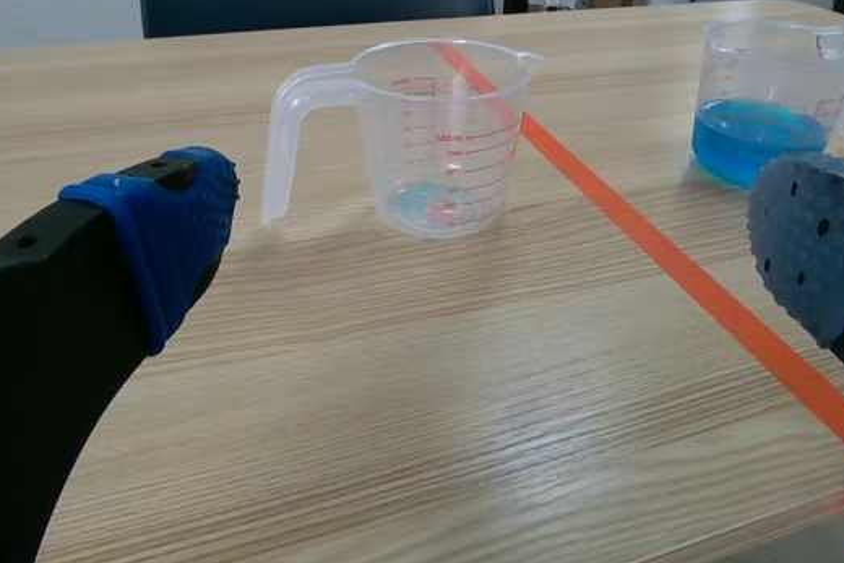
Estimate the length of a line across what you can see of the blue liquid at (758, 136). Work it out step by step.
True span ≈ 5.1 cm
Edge pixels: (745, 185), (768, 104)
Span in pixels = √((768 - 745)² + (185 - 104)²) = 84 px
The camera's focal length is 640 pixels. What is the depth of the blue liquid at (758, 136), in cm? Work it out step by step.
Depth = focal length · true span / span in pixels = 640 · 5.1 / 84 = 38.9 cm
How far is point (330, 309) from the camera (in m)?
0.289
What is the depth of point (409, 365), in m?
0.260
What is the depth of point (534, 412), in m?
0.240
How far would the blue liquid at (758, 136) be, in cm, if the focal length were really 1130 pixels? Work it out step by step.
Depth = focal length · true span / span in pixels = 1130 · 5.1 / 84 = 68.6 cm
